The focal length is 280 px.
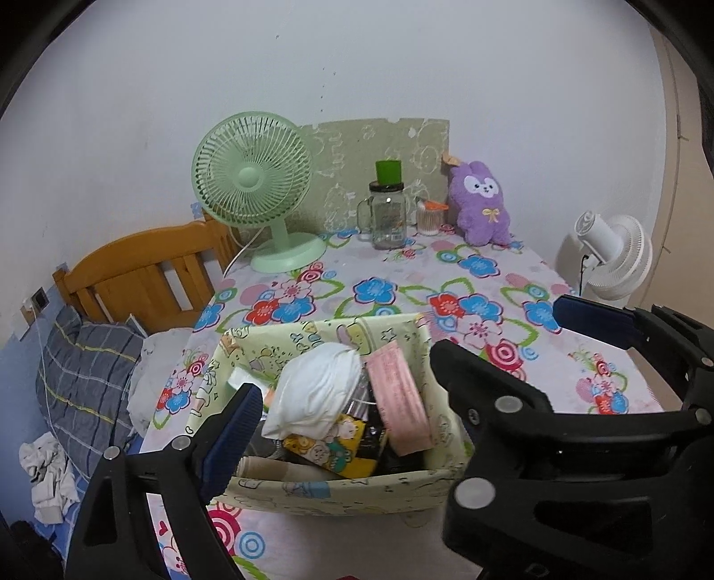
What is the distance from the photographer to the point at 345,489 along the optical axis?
13.2cm

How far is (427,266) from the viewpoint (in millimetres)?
504

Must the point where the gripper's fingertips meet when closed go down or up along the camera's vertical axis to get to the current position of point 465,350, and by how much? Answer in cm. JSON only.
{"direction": "up", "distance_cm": 2.1}

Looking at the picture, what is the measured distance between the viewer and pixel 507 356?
0.313 metres

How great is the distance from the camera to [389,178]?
48.8 centimetres

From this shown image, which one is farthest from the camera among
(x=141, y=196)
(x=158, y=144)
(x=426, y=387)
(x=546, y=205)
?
(x=546, y=205)

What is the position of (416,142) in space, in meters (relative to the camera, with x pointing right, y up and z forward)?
(0.135, 0.404, 0.554)

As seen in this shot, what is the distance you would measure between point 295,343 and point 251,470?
12.3cm

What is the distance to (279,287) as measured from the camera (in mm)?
493

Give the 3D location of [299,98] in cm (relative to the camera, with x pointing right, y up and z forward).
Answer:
(-13.6, 48.2, 47.2)

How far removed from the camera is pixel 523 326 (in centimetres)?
35.3

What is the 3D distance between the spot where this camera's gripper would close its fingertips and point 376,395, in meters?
0.100

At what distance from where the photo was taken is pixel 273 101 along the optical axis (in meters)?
0.468

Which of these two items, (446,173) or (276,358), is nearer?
(276,358)

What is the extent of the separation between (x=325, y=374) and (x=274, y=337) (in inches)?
2.91

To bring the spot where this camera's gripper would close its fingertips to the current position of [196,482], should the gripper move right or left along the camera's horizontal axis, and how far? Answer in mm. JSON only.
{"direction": "left", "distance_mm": 48}

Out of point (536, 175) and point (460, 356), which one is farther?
point (536, 175)

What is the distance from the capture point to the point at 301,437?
0.197 metres

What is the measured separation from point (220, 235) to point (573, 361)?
30.33 inches

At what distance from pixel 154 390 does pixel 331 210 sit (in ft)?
1.878

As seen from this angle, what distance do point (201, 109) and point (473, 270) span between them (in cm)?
72.8

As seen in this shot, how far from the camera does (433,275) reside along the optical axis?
477mm

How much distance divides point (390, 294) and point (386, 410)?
25.5 centimetres

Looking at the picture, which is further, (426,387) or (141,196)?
(141,196)

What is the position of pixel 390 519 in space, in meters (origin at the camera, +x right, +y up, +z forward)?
(0.026, -0.177, 0.184)

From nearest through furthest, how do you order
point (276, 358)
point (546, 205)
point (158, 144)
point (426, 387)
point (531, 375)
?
point (426, 387)
point (276, 358)
point (531, 375)
point (158, 144)
point (546, 205)

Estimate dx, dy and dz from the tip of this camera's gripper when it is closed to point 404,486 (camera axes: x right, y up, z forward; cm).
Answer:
(2.6, -6.5, 0.2)
